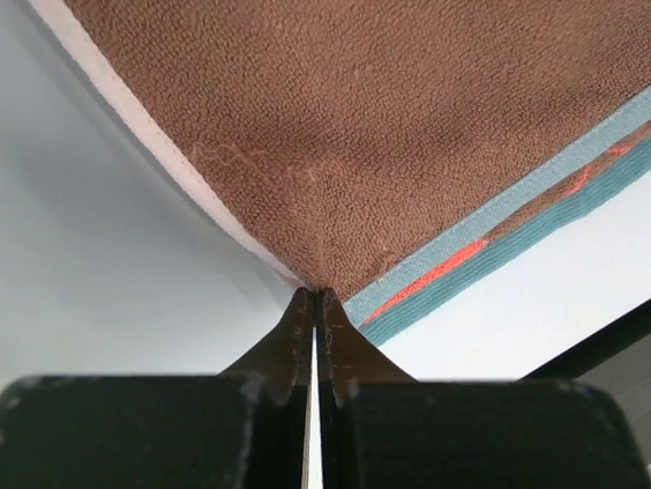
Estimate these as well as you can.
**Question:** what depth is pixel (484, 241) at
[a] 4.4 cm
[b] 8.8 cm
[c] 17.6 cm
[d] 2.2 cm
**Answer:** [c] 17.6 cm

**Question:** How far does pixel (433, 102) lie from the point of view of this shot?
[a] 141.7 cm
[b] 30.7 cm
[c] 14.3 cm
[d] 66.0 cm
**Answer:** [c] 14.3 cm

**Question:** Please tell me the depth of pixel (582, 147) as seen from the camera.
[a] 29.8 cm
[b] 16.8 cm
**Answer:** [b] 16.8 cm

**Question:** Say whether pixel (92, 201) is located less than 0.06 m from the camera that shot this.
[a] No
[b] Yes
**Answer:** [a] No

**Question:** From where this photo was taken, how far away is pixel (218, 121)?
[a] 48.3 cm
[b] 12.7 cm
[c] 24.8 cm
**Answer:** [b] 12.7 cm

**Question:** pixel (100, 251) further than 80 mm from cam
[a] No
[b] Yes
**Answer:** [b] Yes

